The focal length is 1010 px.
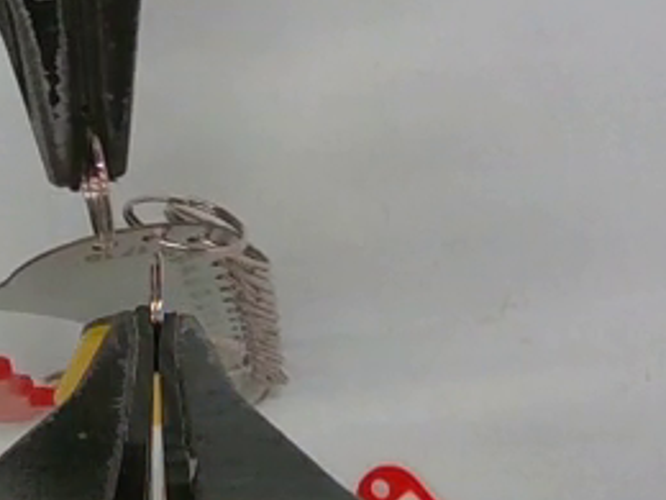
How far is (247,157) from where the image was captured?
13.23 inches

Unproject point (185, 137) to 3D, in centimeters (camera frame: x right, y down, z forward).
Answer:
(-4.9, -3.8, 33.0)

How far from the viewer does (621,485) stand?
0.342m

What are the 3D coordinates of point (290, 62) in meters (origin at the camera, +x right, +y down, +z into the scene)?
(-0.015, -0.066, 0.355)

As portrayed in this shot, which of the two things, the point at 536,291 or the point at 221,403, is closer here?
the point at 221,403

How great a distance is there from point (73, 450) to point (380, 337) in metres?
0.243

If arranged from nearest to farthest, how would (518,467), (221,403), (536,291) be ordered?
1. (221,403)
2. (518,467)
3. (536,291)

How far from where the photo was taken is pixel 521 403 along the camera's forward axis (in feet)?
1.115

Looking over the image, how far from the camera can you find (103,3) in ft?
0.472

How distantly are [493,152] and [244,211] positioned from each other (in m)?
0.097

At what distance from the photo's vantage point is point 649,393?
0.358 metres

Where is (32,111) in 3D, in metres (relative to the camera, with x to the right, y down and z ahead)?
(-0.049, -0.023, 0.159)

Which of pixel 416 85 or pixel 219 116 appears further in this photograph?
pixel 416 85

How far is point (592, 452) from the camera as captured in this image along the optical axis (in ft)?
1.125

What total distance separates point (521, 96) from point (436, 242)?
72mm

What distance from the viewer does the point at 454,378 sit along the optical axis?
0.334 m

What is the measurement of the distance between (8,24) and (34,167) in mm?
163

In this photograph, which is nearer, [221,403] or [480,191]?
[221,403]

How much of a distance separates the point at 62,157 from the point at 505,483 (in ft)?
0.693

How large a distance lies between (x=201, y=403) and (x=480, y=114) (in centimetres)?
28.6

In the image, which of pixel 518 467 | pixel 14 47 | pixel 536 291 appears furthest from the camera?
pixel 536 291

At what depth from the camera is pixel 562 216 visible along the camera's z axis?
0.371 m

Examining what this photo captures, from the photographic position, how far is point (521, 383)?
0.342m
